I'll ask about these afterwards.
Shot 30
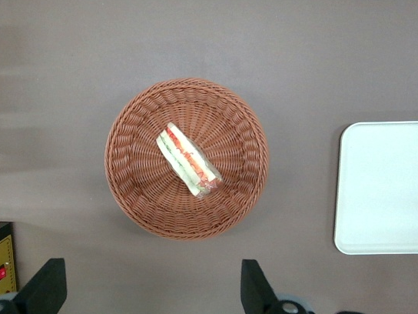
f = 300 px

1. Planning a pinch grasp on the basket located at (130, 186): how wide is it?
approximately 29.2 centimetres
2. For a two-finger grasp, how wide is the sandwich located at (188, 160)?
approximately 5.4 centimetres
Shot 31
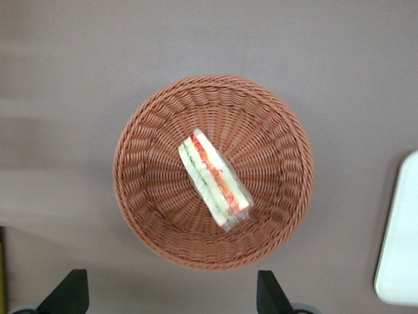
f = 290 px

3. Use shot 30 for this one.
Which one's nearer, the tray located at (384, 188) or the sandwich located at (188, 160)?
the sandwich
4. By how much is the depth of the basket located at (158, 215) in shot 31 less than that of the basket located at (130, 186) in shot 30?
9.9 centimetres
